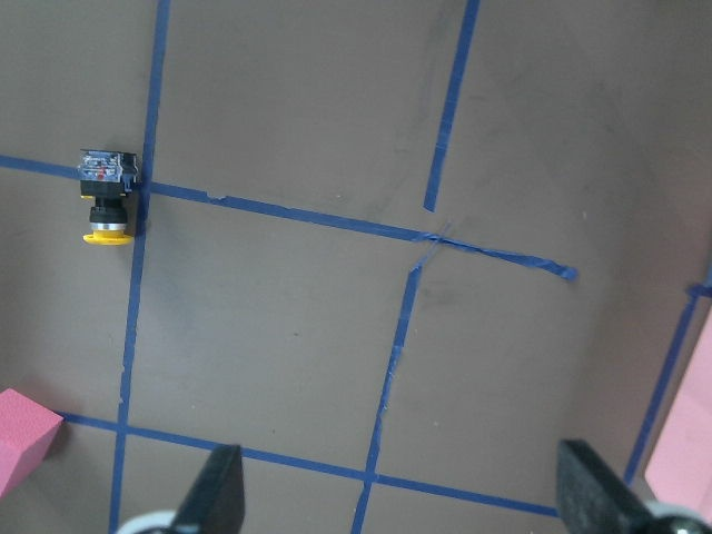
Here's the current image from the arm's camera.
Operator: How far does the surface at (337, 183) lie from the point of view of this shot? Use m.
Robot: ~0.434 metres.
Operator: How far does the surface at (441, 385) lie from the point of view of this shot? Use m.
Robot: ~0.468 metres.
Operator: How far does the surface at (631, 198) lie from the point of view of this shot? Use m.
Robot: ~0.422 metres.
